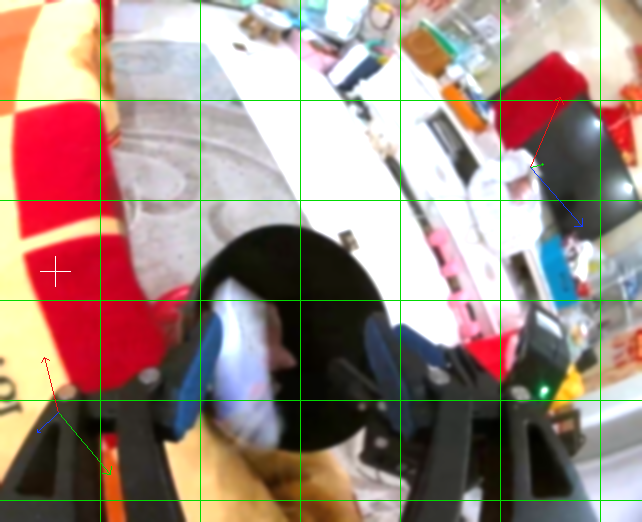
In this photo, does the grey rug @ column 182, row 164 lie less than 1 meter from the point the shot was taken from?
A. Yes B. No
A
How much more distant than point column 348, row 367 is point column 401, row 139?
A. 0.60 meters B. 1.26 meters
B
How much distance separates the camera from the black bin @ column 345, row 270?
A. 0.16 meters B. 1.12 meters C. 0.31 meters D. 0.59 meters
C
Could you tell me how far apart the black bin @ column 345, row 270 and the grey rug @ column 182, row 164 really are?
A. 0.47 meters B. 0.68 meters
B
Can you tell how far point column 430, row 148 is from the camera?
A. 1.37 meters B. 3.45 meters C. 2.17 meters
A
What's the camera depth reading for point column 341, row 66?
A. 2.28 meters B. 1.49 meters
B
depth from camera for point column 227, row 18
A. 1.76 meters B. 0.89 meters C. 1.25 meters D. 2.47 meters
C
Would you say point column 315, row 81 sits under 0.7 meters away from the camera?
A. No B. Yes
A
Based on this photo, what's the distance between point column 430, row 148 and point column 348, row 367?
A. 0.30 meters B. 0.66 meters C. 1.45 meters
C
